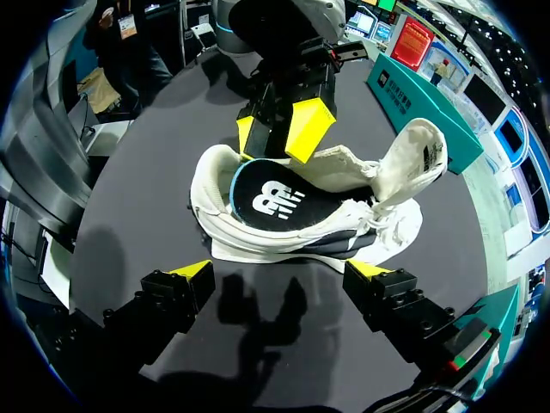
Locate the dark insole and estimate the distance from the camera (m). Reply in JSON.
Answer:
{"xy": [265, 201], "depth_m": 0.149}

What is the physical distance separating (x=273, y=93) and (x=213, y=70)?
40.6 centimetres

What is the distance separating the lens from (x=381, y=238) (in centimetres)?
16.7

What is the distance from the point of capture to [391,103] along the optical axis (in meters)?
0.387

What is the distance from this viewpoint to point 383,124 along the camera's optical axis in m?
0.383

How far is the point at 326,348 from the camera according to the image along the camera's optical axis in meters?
0.154

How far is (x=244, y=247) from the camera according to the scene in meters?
0.148

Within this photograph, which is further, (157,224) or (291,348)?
(157,224)

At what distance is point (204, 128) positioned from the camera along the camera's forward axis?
28.4 centimetres

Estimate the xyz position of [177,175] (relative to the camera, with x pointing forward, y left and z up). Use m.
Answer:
(0.234, 0.146, 0.032)

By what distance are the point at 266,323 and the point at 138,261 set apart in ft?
0.568

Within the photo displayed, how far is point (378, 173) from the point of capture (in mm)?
149

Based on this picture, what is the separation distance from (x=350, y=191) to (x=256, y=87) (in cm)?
14.1

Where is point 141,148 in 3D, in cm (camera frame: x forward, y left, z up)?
(24.8, 24.4, 8.8)

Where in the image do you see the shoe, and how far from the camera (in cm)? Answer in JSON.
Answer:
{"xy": [297, 237], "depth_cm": 12.7}

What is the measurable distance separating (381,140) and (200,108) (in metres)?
0.389

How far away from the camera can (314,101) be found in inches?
4.11

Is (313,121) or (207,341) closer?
(313,121)

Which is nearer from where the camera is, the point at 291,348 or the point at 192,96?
the point at 291,348
